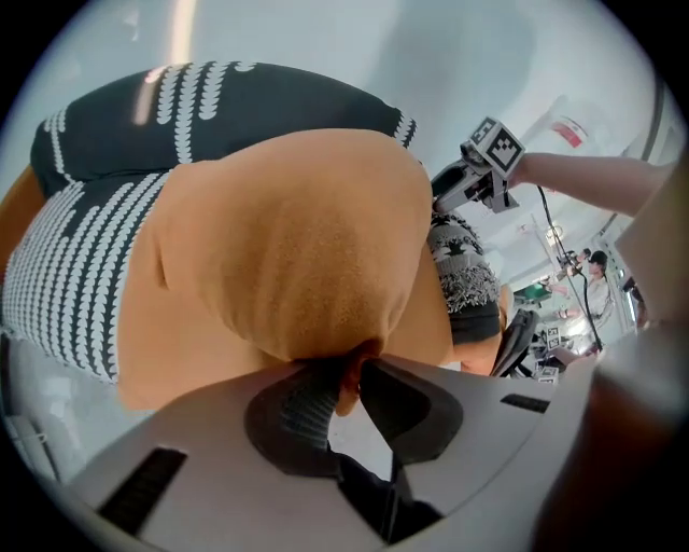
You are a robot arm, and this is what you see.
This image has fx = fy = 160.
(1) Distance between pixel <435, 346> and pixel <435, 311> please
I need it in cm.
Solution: Best guess: 5.8 cm.
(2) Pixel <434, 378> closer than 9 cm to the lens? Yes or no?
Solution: Yes
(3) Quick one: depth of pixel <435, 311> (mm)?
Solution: Approximately 249 mm.
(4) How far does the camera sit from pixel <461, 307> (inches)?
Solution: I'd say 9.7 in.
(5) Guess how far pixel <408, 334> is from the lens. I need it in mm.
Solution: Depth: 213 mm.
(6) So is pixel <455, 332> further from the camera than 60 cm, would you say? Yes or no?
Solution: No
